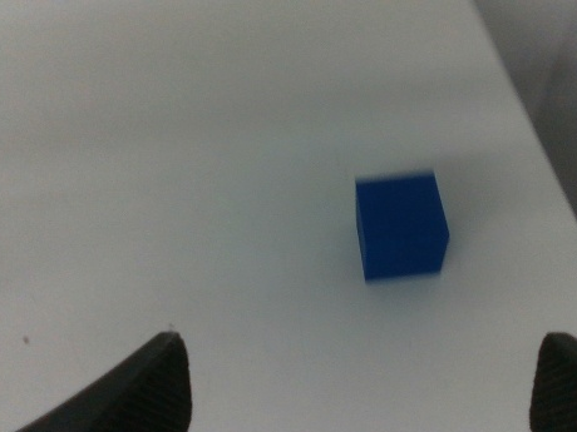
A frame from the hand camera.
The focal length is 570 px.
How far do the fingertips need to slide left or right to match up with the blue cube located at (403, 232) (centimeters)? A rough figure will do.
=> right: 3
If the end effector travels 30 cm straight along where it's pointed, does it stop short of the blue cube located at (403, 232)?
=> No
